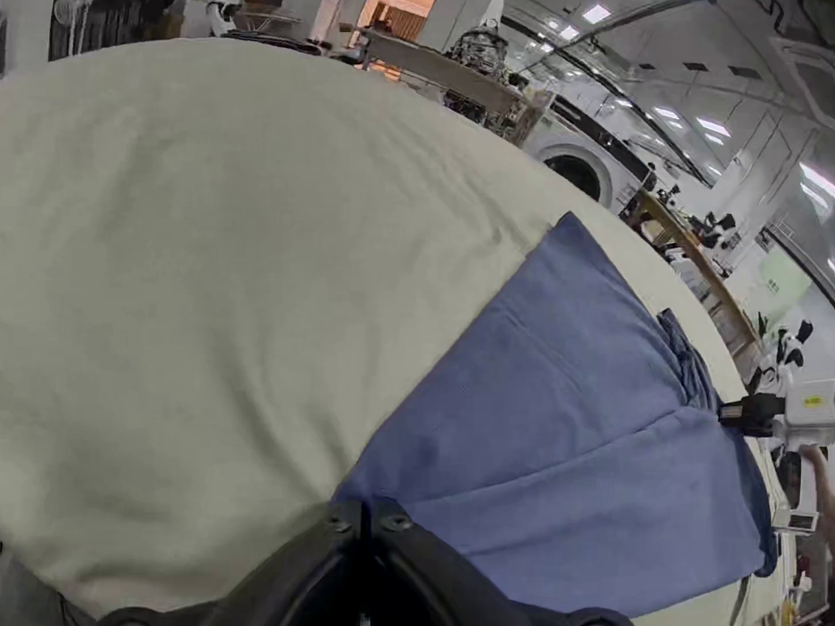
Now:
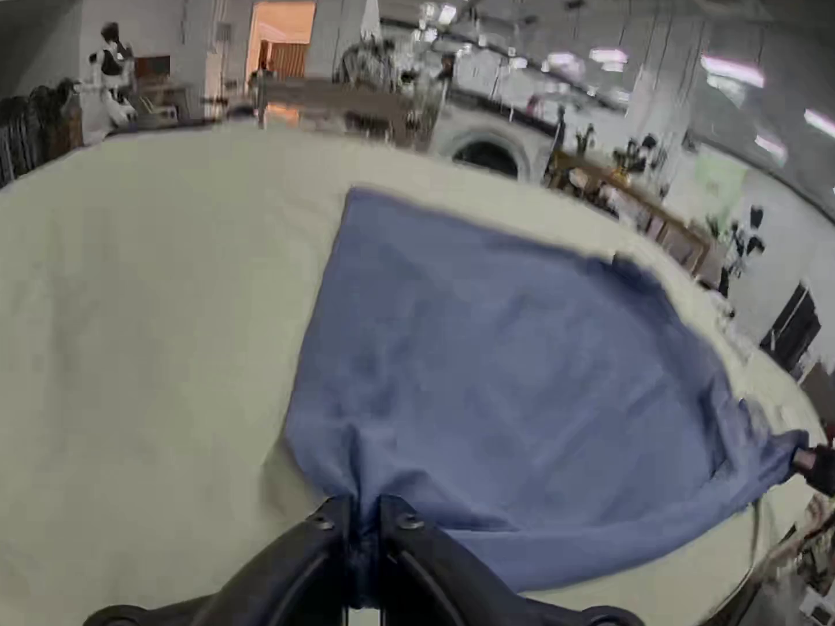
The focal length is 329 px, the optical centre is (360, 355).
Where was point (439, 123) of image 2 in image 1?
[538, 127]
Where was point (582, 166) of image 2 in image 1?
[660, 218]
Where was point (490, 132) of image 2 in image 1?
[584, 153]
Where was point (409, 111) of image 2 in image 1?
[511, 107]
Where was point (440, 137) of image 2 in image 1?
[535, 140]
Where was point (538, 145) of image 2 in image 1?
[625, 181]
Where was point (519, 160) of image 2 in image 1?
[603, 189]
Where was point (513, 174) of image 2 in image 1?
[595, 199]
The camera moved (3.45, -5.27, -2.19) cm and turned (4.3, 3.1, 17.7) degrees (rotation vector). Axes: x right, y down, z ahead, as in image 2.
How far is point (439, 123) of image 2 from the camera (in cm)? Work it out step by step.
Match in image 1: (538, 127)
Lens distortion: too large to triangulate
Depth ≈ 121.4 cm
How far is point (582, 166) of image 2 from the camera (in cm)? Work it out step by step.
Match in image 1: (660, 218)
Lens distortion: too large to triangulate
Depth ≈ 125.2 cm
